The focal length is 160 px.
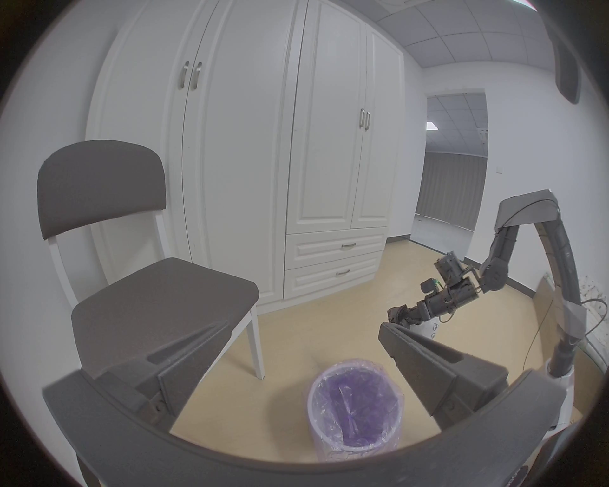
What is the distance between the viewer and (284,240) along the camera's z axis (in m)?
0.740

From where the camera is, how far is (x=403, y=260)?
5.458ft

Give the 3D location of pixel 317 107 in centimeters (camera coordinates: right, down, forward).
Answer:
(5.9, -58.9, 57.8)

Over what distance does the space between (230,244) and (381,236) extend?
0.965 meters

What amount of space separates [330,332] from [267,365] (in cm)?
34.6

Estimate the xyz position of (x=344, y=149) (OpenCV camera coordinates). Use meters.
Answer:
(0.198, -0.460, 0.718)

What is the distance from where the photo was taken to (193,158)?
451mm

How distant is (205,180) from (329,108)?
0.608 metres

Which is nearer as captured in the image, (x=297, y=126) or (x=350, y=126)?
(x=297, y=126)

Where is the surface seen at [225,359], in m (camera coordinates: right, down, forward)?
(-0.331, 0.486, 0.564)

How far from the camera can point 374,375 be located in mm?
348

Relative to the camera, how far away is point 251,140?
521 millimetres

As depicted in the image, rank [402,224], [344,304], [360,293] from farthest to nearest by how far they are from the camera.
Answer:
[402,224] → [360,293] → [344,304]

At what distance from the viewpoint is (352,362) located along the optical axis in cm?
37.7

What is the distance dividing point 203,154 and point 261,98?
298 millimetres

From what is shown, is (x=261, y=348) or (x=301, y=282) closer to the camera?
(x=261, y=348)

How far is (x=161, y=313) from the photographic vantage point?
241 mm

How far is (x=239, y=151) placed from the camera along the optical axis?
1.695 feet

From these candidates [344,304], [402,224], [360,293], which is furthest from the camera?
[402,224]

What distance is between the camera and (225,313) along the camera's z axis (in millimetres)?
281

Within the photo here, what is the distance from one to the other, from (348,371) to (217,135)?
0.834 metres

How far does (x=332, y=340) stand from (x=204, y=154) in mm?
940

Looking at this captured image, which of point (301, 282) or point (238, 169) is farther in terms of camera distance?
point (301, 282)
